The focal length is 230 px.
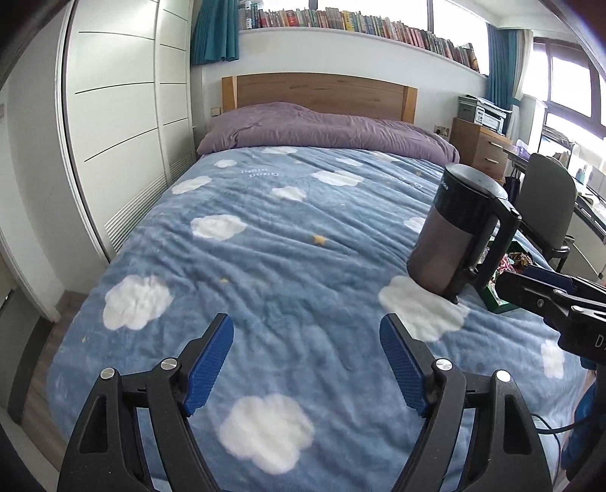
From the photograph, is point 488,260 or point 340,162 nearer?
point 488,260

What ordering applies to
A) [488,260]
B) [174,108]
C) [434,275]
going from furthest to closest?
[174,108] → [434,275] → [488,260]

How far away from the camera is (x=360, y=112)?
156.2cm

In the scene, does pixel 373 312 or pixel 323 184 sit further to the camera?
pixel 323 184

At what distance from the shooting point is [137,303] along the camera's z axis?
36.7 centimetres

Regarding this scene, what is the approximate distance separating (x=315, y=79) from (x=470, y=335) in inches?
73.15

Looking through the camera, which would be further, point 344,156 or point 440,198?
point 344,156

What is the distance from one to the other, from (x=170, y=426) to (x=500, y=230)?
388 millimetres

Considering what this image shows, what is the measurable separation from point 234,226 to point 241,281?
0.191 metres

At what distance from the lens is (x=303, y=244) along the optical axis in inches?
19.72

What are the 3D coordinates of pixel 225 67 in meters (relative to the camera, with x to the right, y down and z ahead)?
(-0.626, -1.507, 1.326)

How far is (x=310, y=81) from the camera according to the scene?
1.417 metres

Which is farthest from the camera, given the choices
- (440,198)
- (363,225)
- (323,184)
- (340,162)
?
(340,162)

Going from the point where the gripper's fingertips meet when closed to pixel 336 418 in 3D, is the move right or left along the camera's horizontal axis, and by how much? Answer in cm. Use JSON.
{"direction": "right", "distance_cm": 4.2}

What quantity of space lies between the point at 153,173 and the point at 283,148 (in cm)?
77.1

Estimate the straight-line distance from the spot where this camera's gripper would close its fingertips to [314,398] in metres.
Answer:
0.209

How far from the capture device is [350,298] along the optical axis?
39.5 centimetres

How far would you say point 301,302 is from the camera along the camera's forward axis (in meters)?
0.386

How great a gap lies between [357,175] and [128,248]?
81.2 centimetres

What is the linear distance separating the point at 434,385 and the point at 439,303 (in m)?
0.375

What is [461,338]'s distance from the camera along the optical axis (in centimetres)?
31.9

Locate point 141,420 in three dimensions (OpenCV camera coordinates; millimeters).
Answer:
(-231, 234, 204)

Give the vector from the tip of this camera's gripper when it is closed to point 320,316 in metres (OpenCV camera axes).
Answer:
(0.026, 0.064, 0.235)

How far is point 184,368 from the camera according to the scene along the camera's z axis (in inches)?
2.89

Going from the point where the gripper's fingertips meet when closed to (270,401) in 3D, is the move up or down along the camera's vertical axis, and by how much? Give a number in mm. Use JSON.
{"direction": "down", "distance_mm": 158}

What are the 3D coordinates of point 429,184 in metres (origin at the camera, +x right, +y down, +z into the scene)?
(0.536, -0.305, 0.862)

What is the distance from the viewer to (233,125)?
3.856 feet
